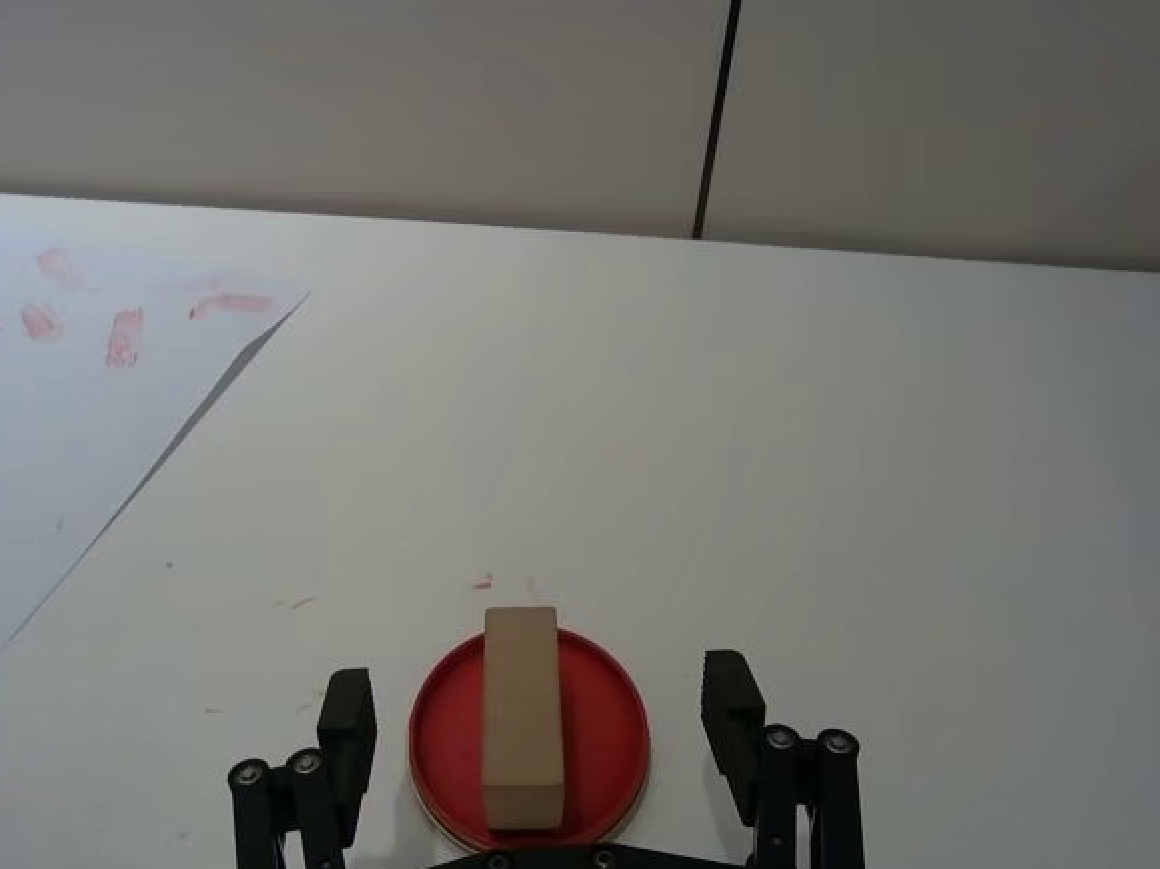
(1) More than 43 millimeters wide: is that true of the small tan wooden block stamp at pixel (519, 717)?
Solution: no
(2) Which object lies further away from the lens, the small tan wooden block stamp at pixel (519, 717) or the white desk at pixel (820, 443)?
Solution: the white desk
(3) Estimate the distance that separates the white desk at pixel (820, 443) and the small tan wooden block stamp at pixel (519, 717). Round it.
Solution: about 17 centimeters
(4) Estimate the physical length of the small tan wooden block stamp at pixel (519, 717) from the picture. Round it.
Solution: about 5 centimeters
